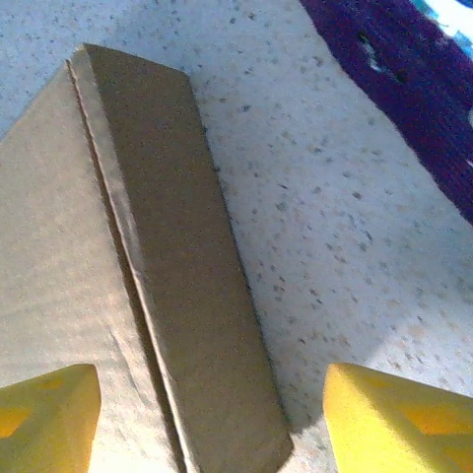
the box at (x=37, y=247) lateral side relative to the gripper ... left
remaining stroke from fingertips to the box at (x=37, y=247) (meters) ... 0.072
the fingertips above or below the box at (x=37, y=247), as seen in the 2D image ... below
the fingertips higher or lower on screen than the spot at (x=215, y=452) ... higher
